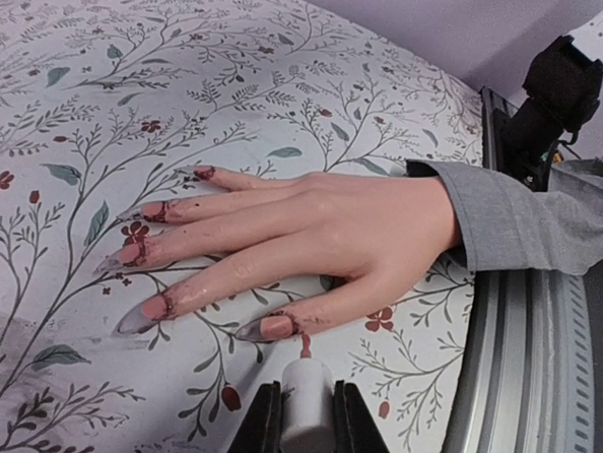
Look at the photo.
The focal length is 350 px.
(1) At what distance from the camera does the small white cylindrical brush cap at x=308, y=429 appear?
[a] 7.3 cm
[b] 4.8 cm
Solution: [a] 7.3 cm
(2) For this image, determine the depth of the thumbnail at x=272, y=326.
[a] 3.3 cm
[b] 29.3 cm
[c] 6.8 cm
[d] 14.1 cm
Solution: [d] 14.1 cm
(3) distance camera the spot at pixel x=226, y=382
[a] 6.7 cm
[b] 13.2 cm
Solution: [b] 13.2 cm
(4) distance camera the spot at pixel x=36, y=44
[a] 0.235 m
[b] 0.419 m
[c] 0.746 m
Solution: [a] 0.235 m
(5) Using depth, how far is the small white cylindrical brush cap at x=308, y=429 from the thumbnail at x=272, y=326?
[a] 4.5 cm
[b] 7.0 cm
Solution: [b] 7.0 cm
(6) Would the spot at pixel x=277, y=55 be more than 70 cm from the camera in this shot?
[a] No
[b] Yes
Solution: [a] No
